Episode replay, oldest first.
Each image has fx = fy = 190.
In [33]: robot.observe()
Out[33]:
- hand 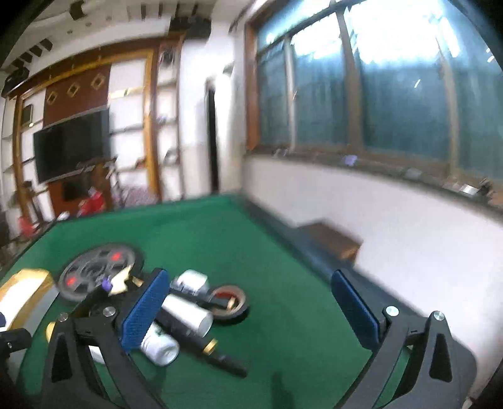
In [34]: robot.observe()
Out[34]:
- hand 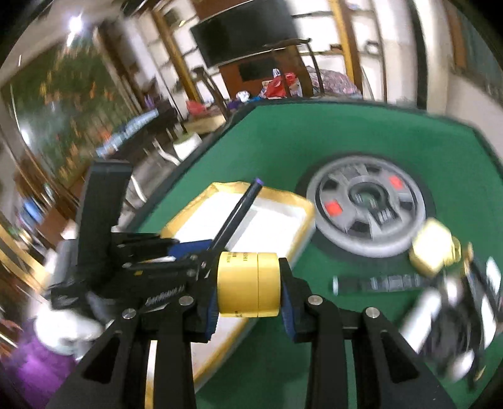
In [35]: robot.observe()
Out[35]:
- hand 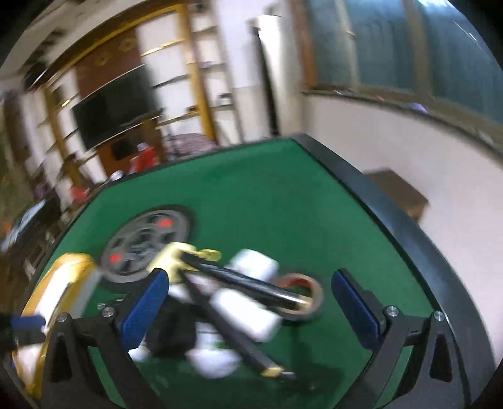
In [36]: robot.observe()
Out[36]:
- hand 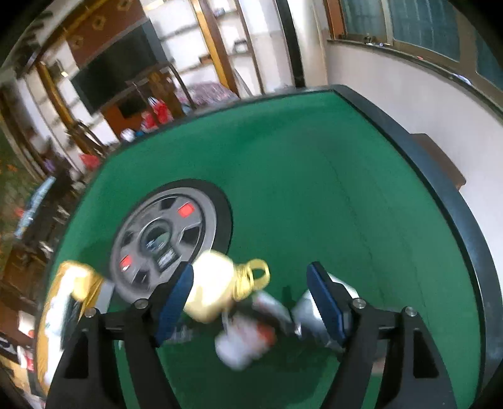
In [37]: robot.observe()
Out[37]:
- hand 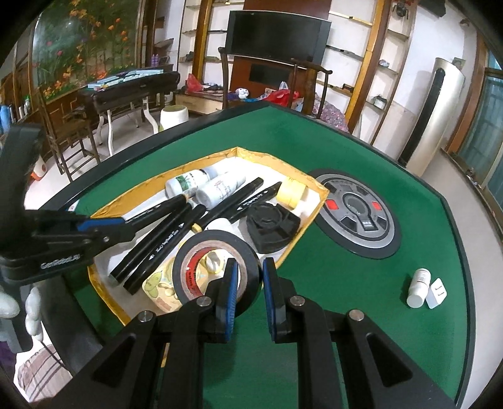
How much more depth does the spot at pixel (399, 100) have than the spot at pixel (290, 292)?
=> about 130.1 cm
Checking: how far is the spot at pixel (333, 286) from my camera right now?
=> about 21.2 cm
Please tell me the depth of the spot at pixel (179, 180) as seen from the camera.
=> about 24.5 cm
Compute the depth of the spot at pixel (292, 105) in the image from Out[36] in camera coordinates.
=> about 42.3 cm
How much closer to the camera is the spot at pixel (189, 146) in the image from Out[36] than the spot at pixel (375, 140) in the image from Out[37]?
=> 139.7 cm
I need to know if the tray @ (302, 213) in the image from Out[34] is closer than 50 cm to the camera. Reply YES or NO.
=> YES
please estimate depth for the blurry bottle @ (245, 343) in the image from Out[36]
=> about 12.5 cm
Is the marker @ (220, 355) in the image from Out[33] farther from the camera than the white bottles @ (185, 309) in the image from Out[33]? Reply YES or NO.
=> NO
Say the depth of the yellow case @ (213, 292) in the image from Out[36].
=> about 16.7 cm
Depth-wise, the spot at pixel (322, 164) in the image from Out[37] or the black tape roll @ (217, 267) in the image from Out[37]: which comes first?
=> the black tape roll @ (217, 267) in the image from Out[37]
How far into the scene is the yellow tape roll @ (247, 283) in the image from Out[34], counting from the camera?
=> about 9.8 cm
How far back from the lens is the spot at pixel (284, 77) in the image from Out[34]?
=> about 114.3 cm
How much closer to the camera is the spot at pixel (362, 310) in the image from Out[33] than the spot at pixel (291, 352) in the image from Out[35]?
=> 7.7 cm
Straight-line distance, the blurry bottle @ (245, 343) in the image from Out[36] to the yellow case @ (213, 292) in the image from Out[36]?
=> about 5.8 cm
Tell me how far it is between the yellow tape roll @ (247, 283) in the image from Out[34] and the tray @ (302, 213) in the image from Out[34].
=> about 13.3 cm
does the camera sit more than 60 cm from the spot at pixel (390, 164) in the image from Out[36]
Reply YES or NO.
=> NO
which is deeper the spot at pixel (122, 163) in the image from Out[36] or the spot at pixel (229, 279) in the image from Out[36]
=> the spot at pixel (122, 163) in the image from Out[36]
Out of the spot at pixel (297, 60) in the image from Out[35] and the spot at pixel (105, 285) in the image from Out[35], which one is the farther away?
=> the spot at pixel (297, 60) in the image from Out[35]
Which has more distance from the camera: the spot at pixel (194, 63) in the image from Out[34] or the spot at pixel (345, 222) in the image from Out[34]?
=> the spot at pixel (194, 63) in the image from Out[34]
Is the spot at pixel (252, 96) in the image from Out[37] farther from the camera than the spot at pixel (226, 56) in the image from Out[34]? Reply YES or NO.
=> YES
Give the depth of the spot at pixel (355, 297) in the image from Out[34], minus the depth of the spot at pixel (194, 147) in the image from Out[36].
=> -23.0 cm
